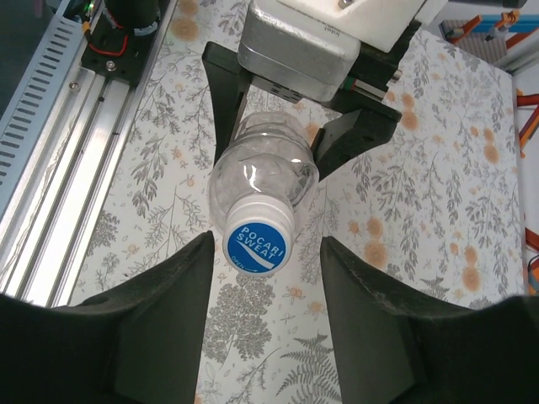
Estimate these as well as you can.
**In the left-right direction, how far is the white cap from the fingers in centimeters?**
0.3 cm left.

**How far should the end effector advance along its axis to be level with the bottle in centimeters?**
3.1 cm.

